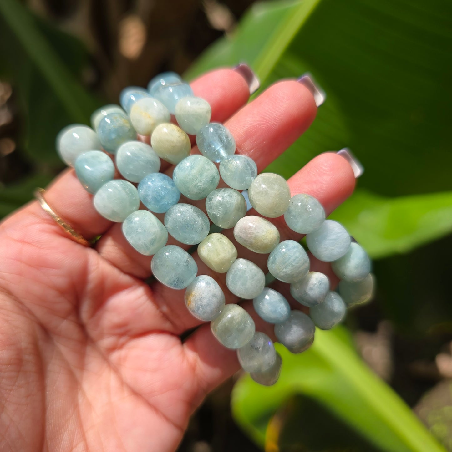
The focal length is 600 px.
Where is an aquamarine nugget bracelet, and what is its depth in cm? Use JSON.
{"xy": [222, 215], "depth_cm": 13.4}
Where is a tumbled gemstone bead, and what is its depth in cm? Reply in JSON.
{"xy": [195, 176], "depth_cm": 13.4}
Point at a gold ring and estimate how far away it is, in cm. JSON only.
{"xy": [59, 219], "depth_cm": 14.0}
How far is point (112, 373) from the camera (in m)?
0.14
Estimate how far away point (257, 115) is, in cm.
14.2
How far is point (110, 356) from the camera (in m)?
0.15
